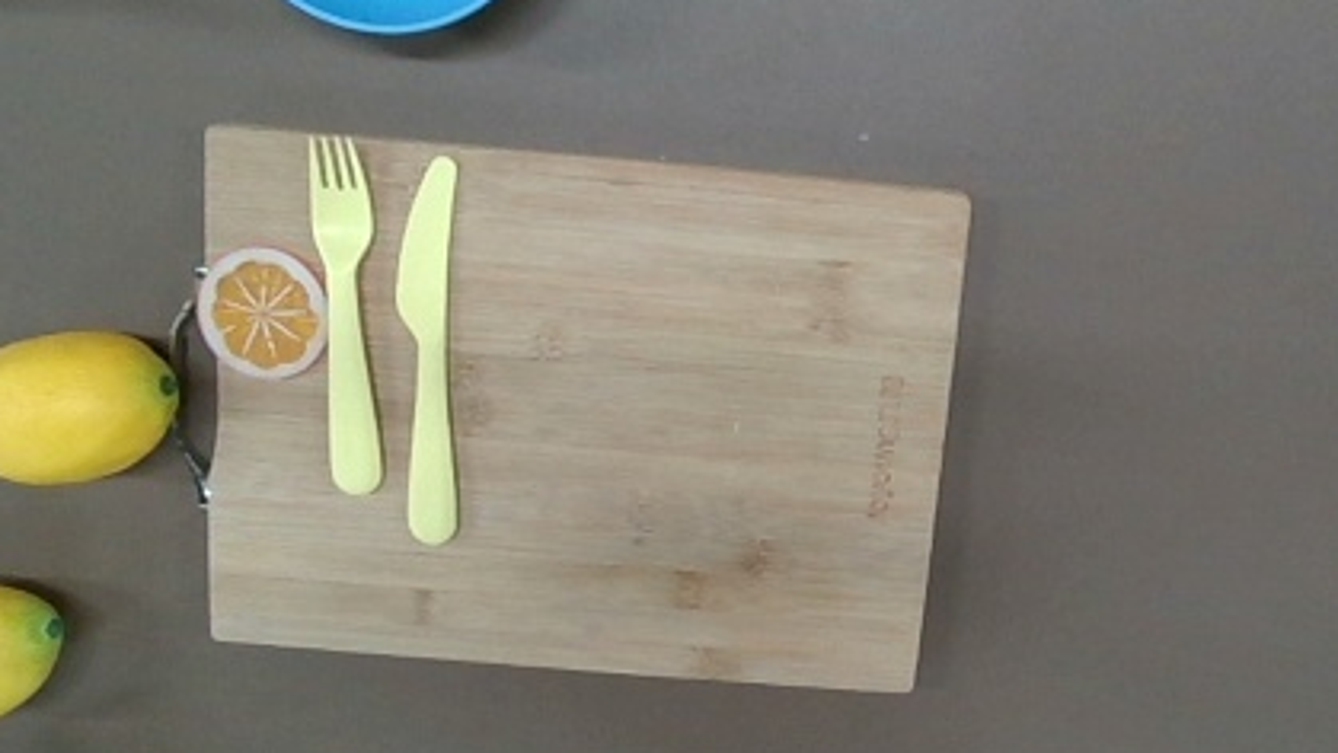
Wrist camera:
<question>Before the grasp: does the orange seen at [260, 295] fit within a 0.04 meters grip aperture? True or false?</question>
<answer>false</answer>
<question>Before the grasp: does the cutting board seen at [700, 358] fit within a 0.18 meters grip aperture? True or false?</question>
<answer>false</answer>
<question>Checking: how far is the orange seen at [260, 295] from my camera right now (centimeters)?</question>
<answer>The orange seen at [260, 295] appears at a camera distance of 53.5 centimeters.</answer>
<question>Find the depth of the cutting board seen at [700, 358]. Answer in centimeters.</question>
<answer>From the lens, the cutting board seen at [700, 358] is about 55.0 centimeters away.</answer>
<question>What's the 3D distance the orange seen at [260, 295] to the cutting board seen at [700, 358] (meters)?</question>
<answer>The orange seen at [260, 295] and the cutting board seen at [700, 358] are 0.193 meters apart.</answer>
